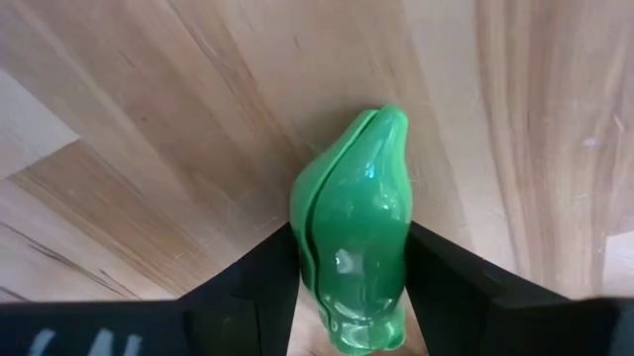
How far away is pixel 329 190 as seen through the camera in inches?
3.24

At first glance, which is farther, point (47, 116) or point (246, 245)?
point (246, 245)

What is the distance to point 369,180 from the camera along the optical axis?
0.263ft

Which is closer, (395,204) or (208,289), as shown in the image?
(208,289)

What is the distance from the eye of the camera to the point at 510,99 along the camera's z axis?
0.087m

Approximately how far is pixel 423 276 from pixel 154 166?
0.274ft

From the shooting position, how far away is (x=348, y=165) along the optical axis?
3.18 inches

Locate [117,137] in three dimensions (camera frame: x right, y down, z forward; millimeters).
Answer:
(-57, -12, 88)

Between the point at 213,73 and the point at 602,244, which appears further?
the point at 602,244

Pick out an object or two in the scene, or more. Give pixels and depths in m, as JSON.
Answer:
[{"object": "green pod", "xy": [354, 218], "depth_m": 0.082}]

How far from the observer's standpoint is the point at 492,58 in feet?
0.261

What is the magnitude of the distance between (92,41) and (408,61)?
2.90 inches

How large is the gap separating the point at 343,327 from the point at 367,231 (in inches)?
1.31

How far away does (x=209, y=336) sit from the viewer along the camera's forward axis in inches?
1.62

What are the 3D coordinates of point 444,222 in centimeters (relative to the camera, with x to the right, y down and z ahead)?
(4.5, 1.5, 11.8)

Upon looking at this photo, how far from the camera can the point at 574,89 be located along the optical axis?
0.086 metres

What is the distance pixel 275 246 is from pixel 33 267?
0.361 ft

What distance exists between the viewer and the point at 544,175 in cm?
10.6
